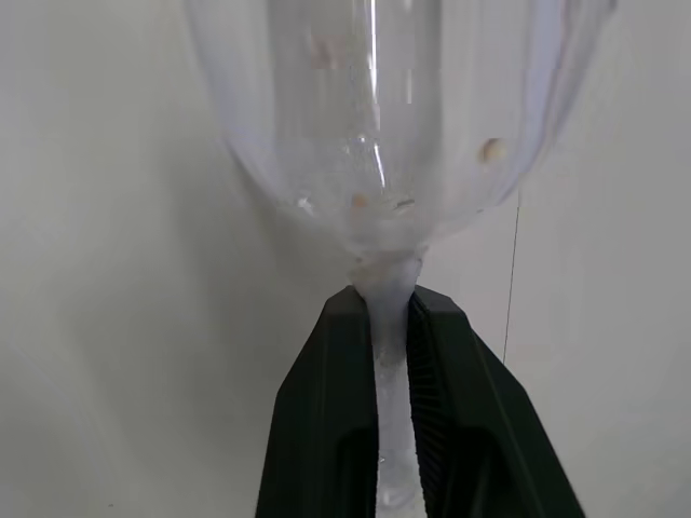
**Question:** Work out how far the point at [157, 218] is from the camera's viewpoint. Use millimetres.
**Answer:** ~117 millimetres

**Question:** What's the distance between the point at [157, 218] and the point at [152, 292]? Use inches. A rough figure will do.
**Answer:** ~1 inch

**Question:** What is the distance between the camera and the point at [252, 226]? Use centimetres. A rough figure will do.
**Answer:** ~13 centimetres

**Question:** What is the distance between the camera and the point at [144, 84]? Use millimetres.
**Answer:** ~103 millimetres

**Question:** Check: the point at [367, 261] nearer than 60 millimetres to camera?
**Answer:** no

